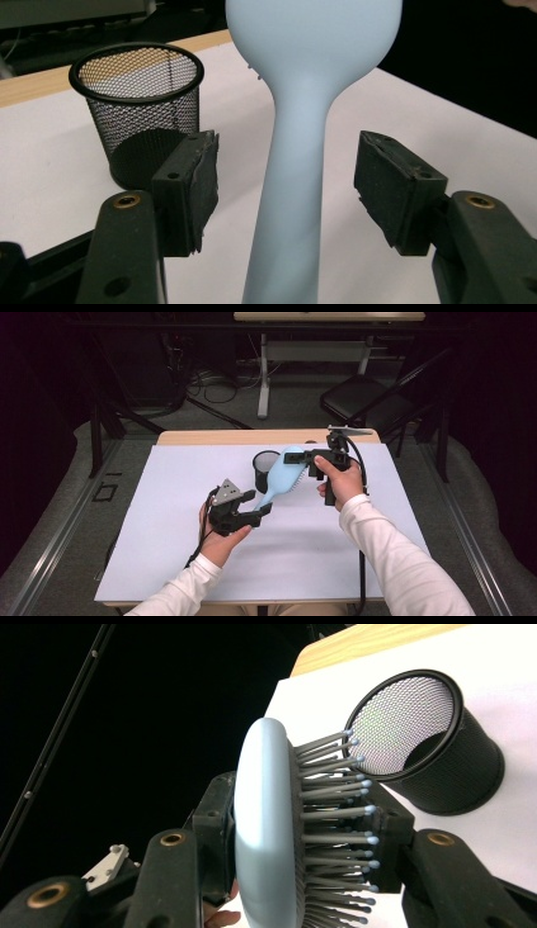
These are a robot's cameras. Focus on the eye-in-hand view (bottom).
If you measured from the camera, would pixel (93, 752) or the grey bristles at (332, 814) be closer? grey bristles at (332, 814)
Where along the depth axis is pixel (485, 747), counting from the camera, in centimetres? 20.0
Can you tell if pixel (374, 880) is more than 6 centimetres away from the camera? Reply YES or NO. YES
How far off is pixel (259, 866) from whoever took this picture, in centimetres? 6.7
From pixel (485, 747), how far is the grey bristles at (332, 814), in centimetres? 18.7
